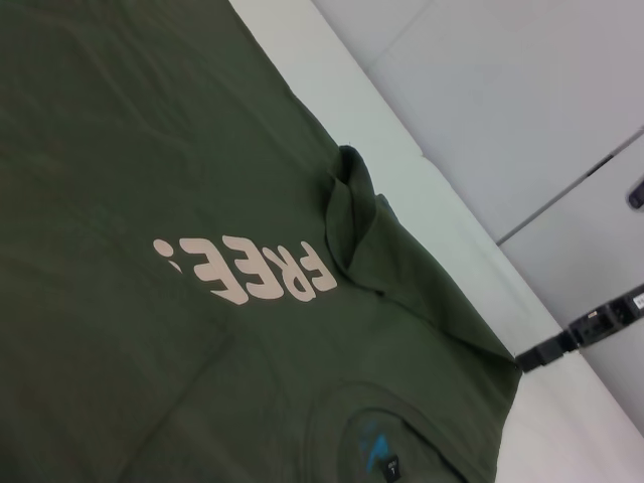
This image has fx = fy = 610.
hey which is further back, the surface at (388, 40) or the surface at (17, 268)
the surface at (388, 40)
Which has the lower depth value, the surface at (175, 48) or the surface at (493, 69)?
the surface at (175, 48)
How far off is the surface at (415, 342) from whoever took this picture?
0.498 m
